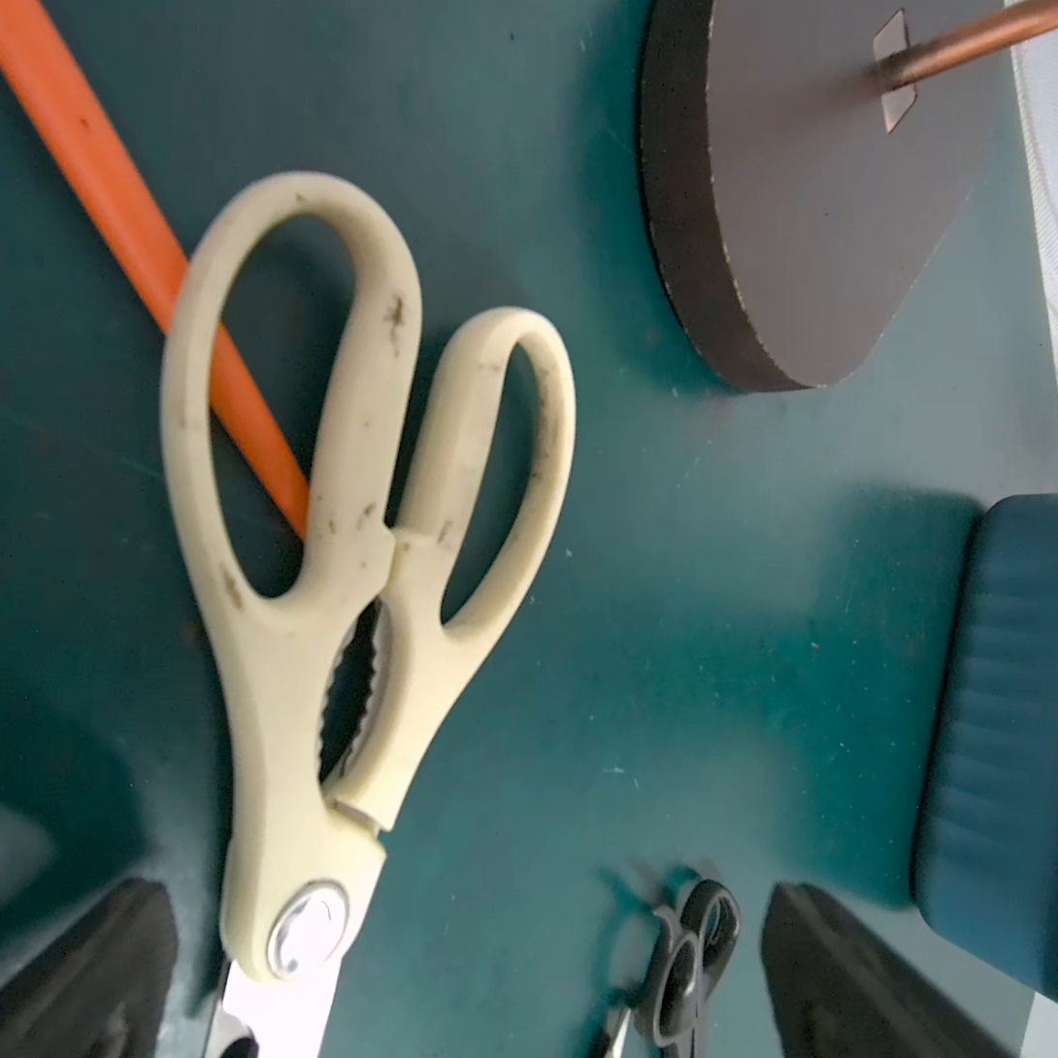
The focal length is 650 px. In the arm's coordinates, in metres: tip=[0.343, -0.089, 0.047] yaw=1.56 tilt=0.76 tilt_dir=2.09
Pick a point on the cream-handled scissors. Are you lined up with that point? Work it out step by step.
Cream-handled scissors: pixel (302, 848)
Spot straight below the gripper: (379, 847)
Offset right in the image: about -0.014 m
Offset up in the image: about 0.006 m
Image right, in the arm's axes = (cos(yaw), sin(yaw)) = (cos(1.56), sin(1.56)) = (0.011, 1.000)
Image up, in the arm's axes = (-sin(yaw), cos(yaw)) = (-1.000, 0.011)
Move = offset right * image right + offset up * image up = -0.014 * (0.011, 1.000) + 0.006 * (-1.000, 0.011) = (-0.006, -0.014) m
New position = tip + move = (0.343, -0.089) + (-0.006, -0.014) = (0.337, -0.103) m
Distance to move = sqrt((-0.006)^2 + (-0.014)^2) = 0.015 m
Lined up (within 0.02 m)? 0.015 < 0.02, so yes
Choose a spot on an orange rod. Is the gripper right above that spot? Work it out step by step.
Orange rod: pixel (127, 205)
Spot straight below the gripper: (379, 847)
Offset right in the image: about -0.033 m
Offset up in the image: about 0.095 m
Image right, in the arm's axes = (cos(yaw), sin(yaw)) = (cos(1.56), sin(1.56)) = (0.011, 1.000)
Image up, in the arm's axes = (-sin(yaw), cos(yaw)) = (-1.000, 0.011)
Move = offset right * image right + offset up * image up = -0.033 * (0.011, 1.000) + 0.095 * (-1.000, 0.011) = (-0.095, -0.032) m
New position = tip + move = (0.343, -0.089) + (-0.095, -0.032) = (0.248, -0.121) m
Distance to move = sqrt((-0.095)^2 + (-0.032)^2) = 0.100 m
Lined up (within 0.02 m)? 0.100 >= 0.02, so no
